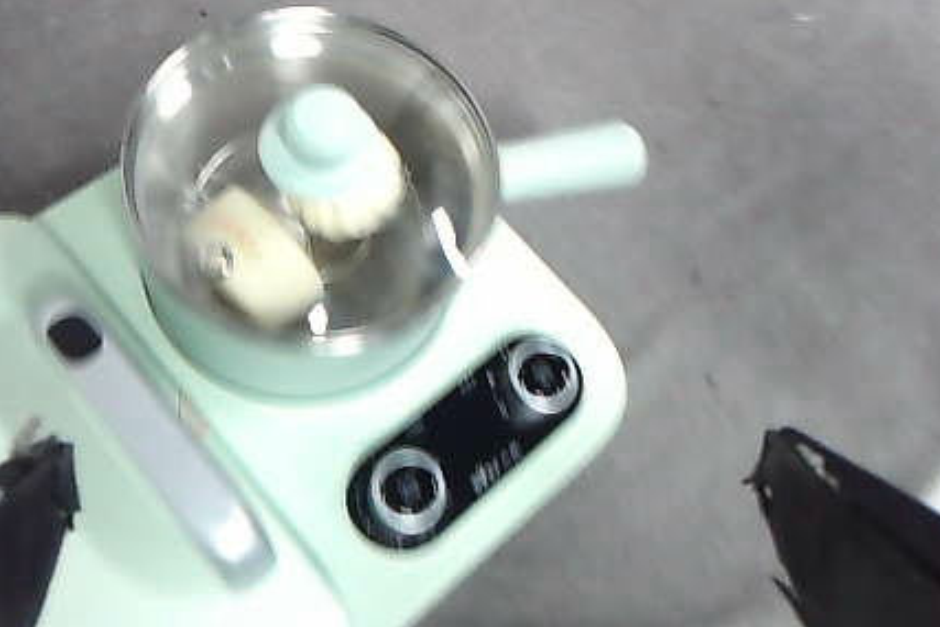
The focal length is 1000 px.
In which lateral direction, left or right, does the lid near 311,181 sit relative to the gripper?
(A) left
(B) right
(A) left
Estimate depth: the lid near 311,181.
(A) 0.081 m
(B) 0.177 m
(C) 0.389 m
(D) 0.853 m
(C) 0.389 m
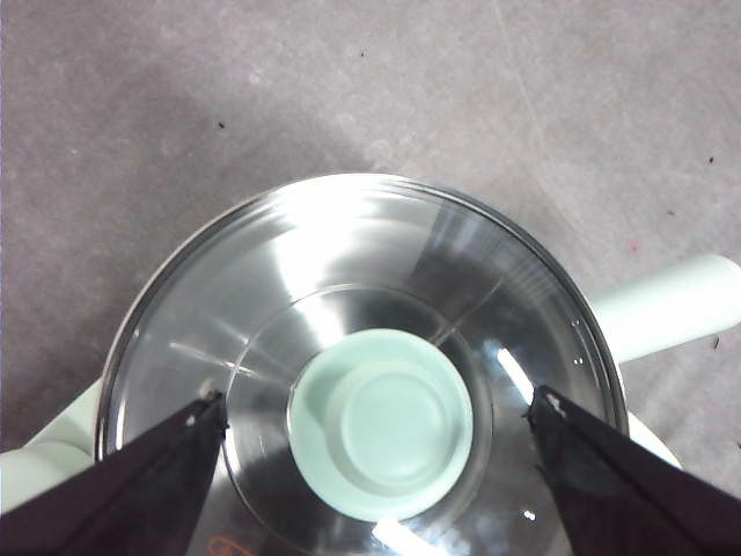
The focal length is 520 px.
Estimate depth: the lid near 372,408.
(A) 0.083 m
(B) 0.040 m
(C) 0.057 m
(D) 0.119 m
(D) 0.119 m
